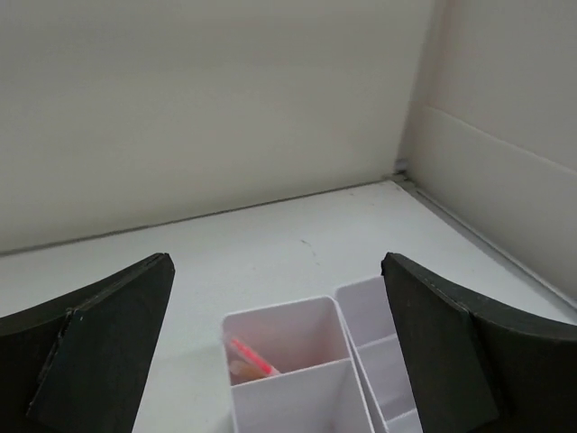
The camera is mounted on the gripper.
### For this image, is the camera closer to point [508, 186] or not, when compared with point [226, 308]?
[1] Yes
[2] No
[2]

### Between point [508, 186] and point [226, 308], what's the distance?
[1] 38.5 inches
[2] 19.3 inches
[2]

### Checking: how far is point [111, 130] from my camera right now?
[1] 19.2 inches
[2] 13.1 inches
[1]

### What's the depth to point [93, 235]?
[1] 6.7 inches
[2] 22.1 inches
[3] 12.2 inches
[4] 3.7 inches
[2]

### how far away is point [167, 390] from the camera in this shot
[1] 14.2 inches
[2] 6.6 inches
[1]

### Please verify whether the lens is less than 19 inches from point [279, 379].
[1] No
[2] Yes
[2]

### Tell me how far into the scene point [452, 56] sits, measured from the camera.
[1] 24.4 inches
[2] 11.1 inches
[1]

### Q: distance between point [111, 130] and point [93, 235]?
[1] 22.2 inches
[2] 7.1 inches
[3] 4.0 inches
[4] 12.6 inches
[2]

